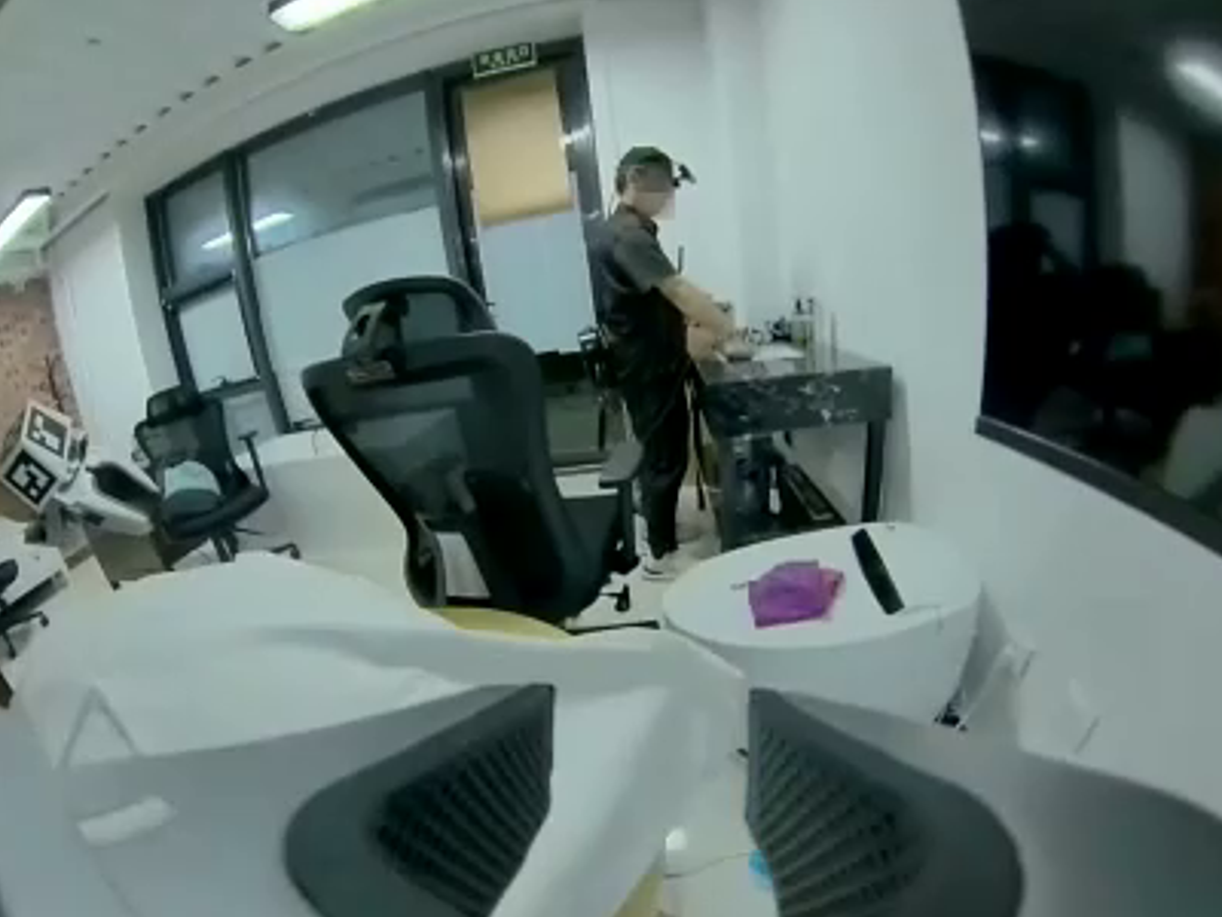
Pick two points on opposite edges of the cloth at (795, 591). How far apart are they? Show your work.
Real size ≈ 19.2 cm
Opposite edges: (748, 599), (842, 584)
Size in the image = √((842 - 748)² + (599 - 584)²) = 95 px
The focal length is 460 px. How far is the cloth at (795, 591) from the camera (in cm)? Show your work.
Distance = focal length × real size / size in the image = 460 × 19.2 / 95 = 93.0 cm
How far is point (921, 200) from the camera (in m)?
0.872
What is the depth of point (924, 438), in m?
1.035
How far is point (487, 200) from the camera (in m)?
2.421
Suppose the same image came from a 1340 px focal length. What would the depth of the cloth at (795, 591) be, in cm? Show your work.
Distance = focal length × real size / size in the image = 1340 × 19.2 / 95 = 270.8 cm
